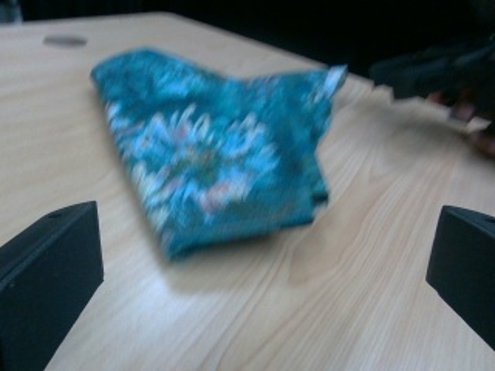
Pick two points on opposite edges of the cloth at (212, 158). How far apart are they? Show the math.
Actual size ≈ 12.3 cm
Edge pixels: (117, 150), (319, 168)
Size in the image = √((319 − 117)² + (168 − 150)²) = 203 px
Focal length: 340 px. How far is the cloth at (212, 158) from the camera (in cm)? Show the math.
Depth = focal length × actual size / size in the image = 340 × 12.3 / 203 = 20.6 cm
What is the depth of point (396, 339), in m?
0.144
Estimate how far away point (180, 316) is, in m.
0.138
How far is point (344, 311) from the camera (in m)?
0.151
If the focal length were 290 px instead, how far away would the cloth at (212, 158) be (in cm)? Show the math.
Depth = focal length × actual size / size in the image = 290 × 12.3 / 203 = 17.6 cm
